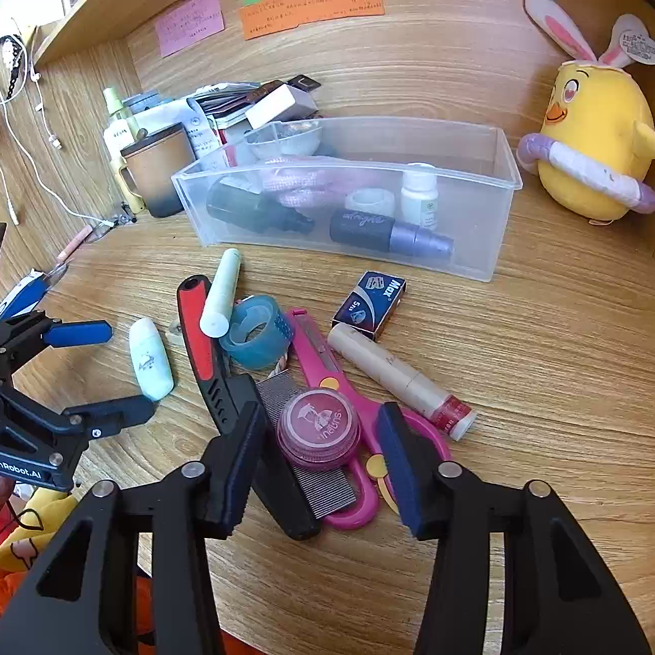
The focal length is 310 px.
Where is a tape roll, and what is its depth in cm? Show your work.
Position in the image: (255, 353)
Edge pixels: (233, 358), (279, 307)
Apparent size = √((279 − 233)² + (358 − 307)²) = 69 px
Actual size ≈ 3.6 cm
Distance = focal length × actual size ÷ apparent size = 310 × 3.6 ÷ 69 = 16.2 cm
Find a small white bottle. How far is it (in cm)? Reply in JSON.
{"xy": [418, 194], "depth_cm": 15.8}
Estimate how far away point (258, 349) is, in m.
0.158
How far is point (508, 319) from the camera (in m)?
0.162
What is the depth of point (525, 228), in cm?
21.9
